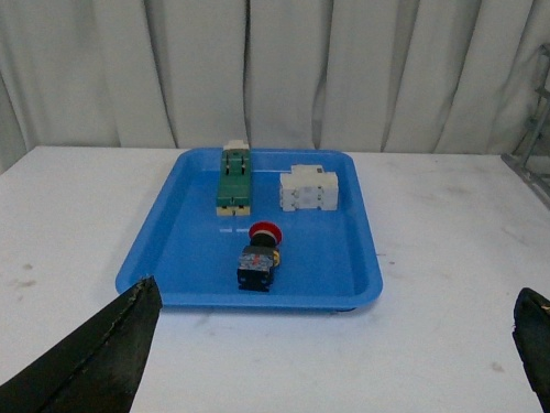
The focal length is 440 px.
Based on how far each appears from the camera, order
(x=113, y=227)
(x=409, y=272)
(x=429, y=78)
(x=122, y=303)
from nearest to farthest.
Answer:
(x=122, y=303) → (x=409, y=272) → (x=113, y=227) → (x=429, y=78)

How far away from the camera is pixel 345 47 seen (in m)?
0.628

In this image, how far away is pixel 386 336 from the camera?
0.423 m

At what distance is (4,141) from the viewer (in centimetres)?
71.3

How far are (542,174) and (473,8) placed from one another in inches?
10.79

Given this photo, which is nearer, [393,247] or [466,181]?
[393,247]

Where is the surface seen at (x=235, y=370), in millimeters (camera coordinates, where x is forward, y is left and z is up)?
(394, 34, -145)

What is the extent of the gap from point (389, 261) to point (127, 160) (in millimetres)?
463

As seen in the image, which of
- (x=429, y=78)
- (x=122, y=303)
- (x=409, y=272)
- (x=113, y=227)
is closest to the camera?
(x=122, y=303)

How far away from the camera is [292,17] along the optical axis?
1.989 feet

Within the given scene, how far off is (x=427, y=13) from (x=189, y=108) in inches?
14.99

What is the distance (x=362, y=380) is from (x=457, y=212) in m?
0.313

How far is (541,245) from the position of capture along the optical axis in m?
0.538

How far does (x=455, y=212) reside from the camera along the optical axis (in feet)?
1.966

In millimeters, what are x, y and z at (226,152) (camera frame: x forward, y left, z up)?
(655, 72, 80)

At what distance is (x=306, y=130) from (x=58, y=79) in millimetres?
395

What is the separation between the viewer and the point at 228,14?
0.608 meters

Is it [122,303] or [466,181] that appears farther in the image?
[466,181]

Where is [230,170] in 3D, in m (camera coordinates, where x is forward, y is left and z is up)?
(0.630, 0.063, 0.052)

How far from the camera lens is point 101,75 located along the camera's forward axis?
0.675 m

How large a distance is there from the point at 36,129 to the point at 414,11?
2.061 ft

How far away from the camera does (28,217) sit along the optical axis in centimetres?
60.0

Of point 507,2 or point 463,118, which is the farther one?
point 463,118
